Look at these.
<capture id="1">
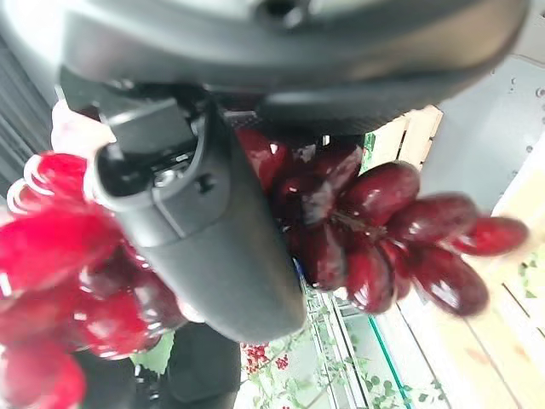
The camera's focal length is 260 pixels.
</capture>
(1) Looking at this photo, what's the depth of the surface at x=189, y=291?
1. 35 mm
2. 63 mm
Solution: 2.
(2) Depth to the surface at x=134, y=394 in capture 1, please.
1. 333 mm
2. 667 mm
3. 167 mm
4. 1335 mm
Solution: 3.
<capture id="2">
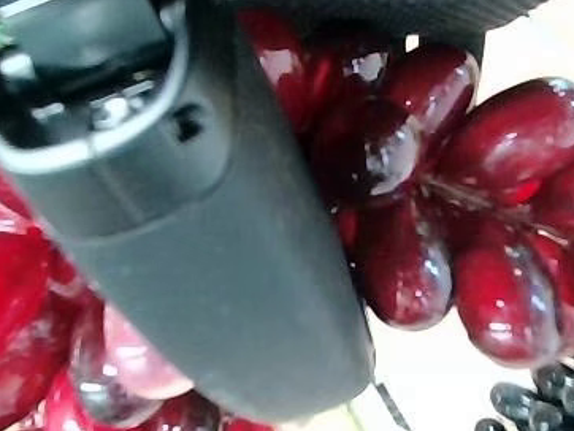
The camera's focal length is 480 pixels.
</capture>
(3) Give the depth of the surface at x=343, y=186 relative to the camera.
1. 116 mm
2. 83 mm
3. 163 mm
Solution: 2.
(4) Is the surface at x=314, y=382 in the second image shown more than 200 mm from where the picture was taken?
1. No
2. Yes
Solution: 1.
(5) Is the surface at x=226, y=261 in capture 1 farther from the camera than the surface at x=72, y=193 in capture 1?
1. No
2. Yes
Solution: 1.
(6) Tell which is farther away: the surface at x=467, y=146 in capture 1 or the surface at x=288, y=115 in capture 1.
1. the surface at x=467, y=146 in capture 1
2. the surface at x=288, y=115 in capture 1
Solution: 1.
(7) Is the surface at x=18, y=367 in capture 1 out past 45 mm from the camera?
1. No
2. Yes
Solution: 2.
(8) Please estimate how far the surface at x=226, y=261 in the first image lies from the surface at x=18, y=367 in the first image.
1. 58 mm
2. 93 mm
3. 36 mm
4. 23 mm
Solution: 2.
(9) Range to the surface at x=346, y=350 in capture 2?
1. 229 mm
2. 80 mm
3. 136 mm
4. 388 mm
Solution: 2.
